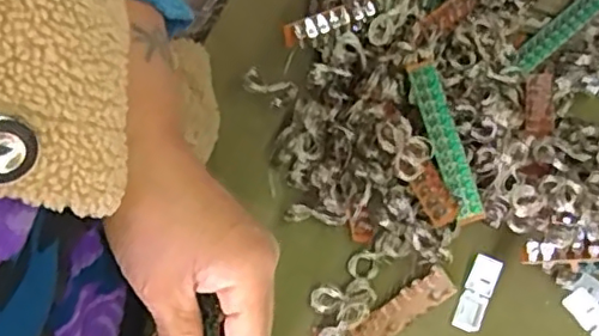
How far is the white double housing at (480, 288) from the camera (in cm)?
50.8
